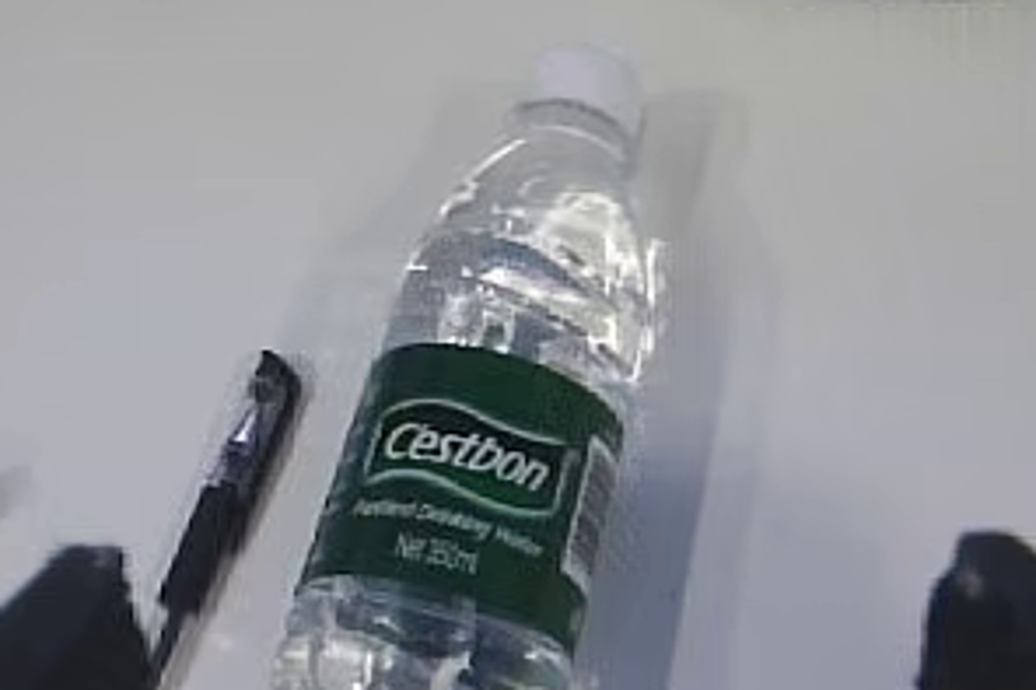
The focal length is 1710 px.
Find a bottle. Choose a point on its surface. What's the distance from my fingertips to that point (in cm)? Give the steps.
Where the fingertips would meet: pixel (521, 589), depth ≈ 12.1 cm
Bottle: pixel (456, 541), depth ≈ 34.2 cm
Ahead = object depth − fingertip depth = 34.2 − 12.1 = 22.1 cm
Right of the fingertips ≈ -1.5 cm
Down from the fingertips ≈ 3.7 cm
Total distance = √(ahead² + right² + down²) = √(22.1² + (-1.5)² + 3.7²) = 22.5 cm
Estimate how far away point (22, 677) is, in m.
0.09
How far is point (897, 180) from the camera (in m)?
0.43
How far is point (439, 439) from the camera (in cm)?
35.4
